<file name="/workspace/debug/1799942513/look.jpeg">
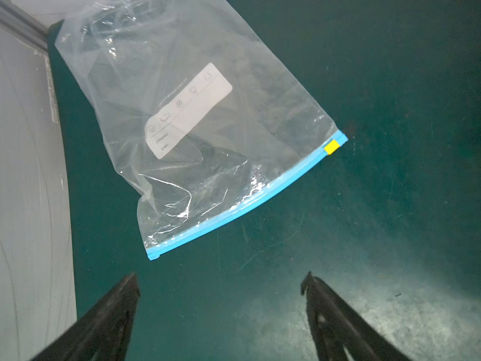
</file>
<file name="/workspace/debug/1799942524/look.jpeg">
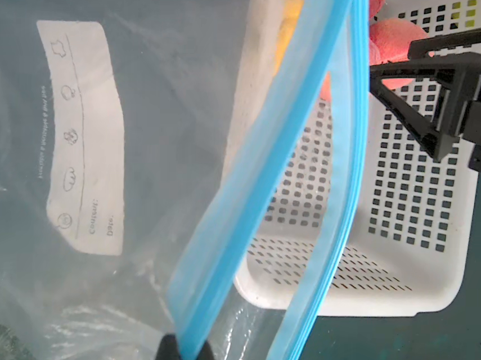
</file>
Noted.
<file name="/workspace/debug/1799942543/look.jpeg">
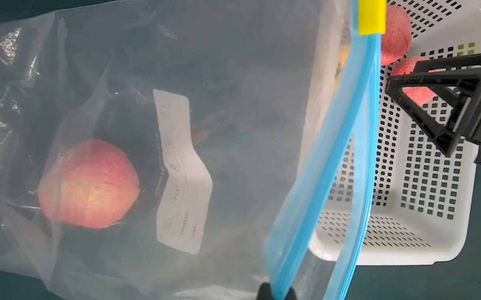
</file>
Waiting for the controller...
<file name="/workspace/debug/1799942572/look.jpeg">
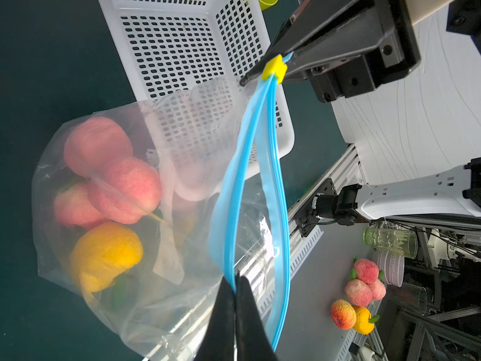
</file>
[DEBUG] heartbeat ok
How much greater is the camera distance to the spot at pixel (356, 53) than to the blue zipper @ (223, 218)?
0.025 m more distance.
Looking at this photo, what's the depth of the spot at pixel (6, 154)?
It's roughly 0.249 m from the lens.
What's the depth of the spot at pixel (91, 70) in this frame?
The spot at pixel (91, 70) sits about 0.298 m away.
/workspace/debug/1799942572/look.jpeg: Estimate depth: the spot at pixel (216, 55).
The camera is 0.418 m from the spot at pixel (216, 55).
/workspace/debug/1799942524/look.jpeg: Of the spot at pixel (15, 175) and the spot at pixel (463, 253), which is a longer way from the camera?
The spot at pixel (463, 253) is the farther one.
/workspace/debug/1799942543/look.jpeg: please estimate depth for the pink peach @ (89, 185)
About 0.294 m from the camera.
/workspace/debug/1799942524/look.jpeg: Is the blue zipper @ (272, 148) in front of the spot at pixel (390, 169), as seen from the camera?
yep
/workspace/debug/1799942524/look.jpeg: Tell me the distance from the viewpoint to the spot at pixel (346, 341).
The spot at pixel (346, 341) sits about 0.484 m away.
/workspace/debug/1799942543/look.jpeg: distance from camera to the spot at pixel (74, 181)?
Looks like 0.292 m.
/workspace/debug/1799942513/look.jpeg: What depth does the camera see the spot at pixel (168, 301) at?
Roughly 0.264 m from the viewpoint.
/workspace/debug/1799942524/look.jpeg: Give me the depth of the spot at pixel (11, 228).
0.282 m.
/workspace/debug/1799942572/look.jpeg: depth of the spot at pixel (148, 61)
The depth is 0.338 m.
